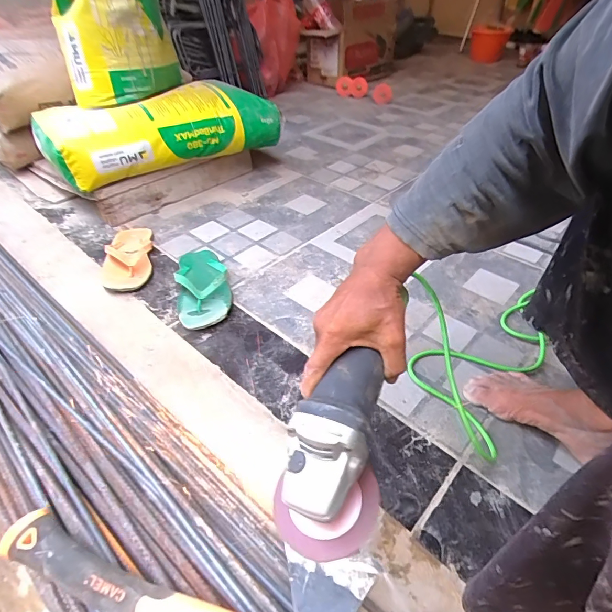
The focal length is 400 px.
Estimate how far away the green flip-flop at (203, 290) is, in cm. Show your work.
Opposite edges: (203, 249), (203, 329)
Actual span ≈ 15.6 cm
Span in pixels = 329 − 249 = 80 px
Depth = focal length × actual span ÷ span in pixels = 400 × 15.6 ÷ 80 = 78.0 cm
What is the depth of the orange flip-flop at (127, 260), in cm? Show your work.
Opposite edges: (127, 229), (127, 292)
Actual span ≈ 13.5 cm
Span in pixels = 292 − 229 = 63 px
Depth = focal length × actual span ÷ span in pixels = 400 × 13.5 ÷ 63 = 85.7 cm
